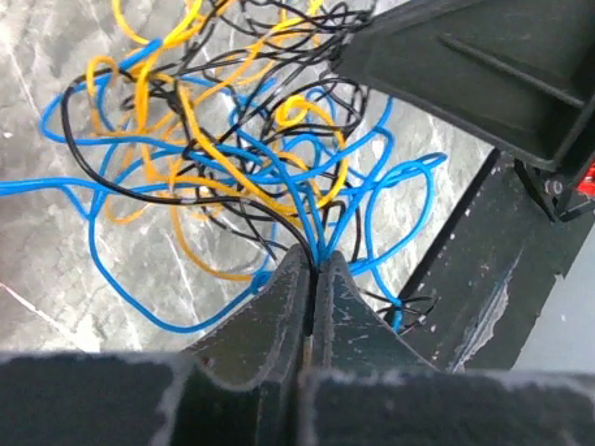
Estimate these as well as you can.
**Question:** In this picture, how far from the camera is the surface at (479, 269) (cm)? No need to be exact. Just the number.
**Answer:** 37

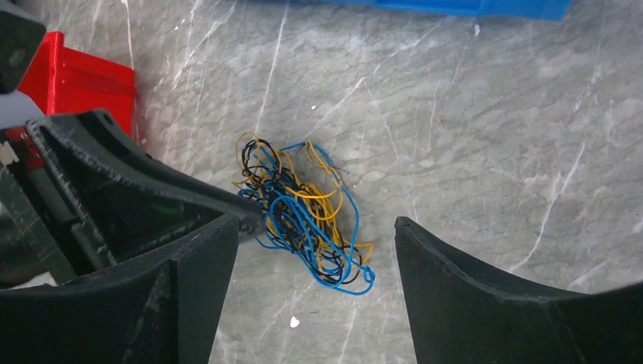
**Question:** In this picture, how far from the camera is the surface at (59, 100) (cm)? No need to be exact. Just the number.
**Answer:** 29

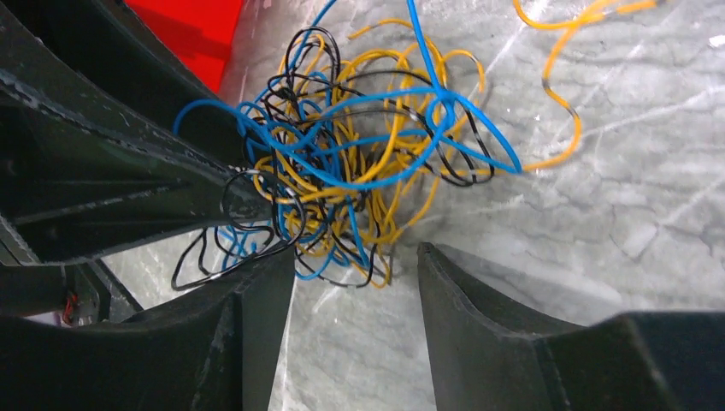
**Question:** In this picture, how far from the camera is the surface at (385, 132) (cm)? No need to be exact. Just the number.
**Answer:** 16

